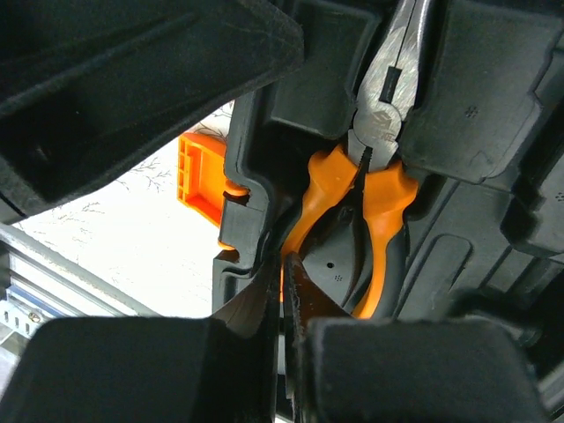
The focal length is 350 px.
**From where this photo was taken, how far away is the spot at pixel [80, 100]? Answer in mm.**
76 mm.

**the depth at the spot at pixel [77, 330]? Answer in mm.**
33 mm.

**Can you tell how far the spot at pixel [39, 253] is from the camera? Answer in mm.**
249 mm.

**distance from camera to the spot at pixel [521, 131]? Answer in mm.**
97 mm.

